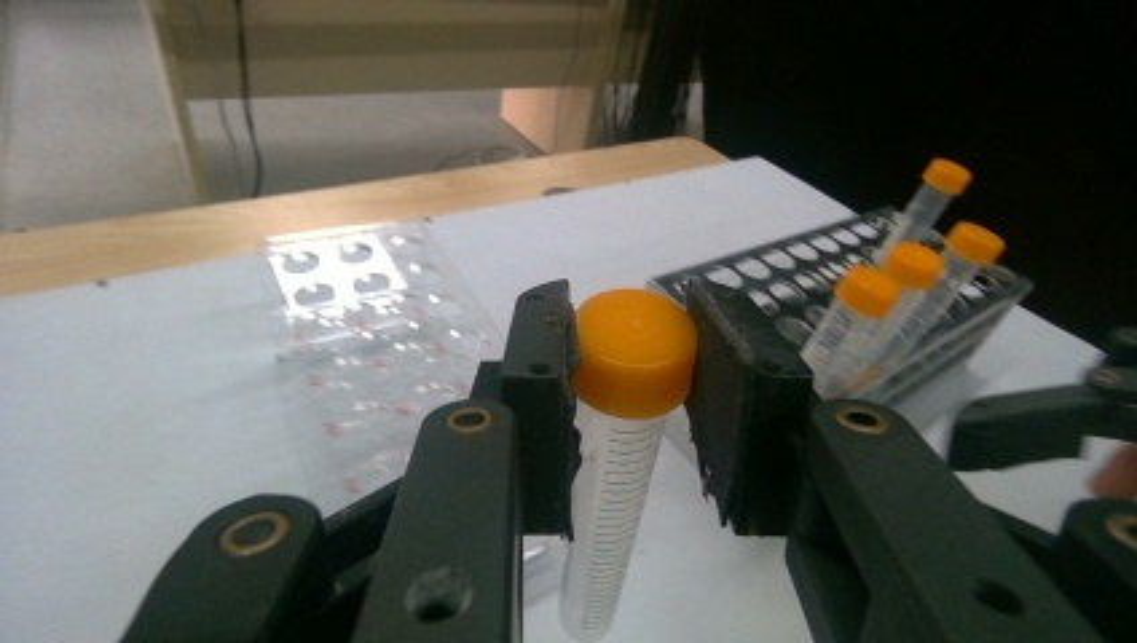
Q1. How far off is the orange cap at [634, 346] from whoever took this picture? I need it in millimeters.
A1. 91 mm.

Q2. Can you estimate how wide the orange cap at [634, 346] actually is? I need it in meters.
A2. 0.019 m.

